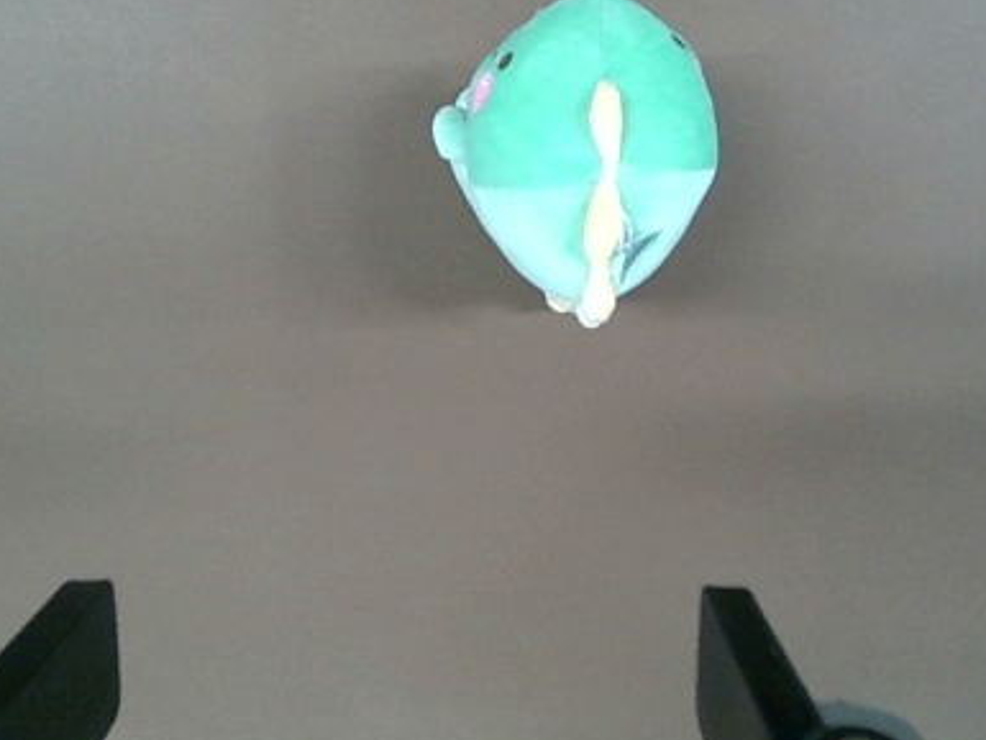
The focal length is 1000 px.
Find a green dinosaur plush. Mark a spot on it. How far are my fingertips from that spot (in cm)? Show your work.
Where the fingertips would meet: at (417, 610), depth ~ 16.4 cm
Green dinosaur plush: at (582, 149), depth ~ 37.2 cm
Ahead = object depth - fingertip depth = 37.2 - 16.4 = 20.8 cm
Right of the fingertips ~ 4.8 cm
Down from the fingertips ~ -9.7 cm
Distance = sqrt(ahead**2 + right**2 + down**2) = sqrt(20.8**2 + 4.8**2 + (-9.7)**2) = 23.4 cm
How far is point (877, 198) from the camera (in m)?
0.552
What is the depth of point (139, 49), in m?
0.544
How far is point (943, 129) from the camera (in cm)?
54.6
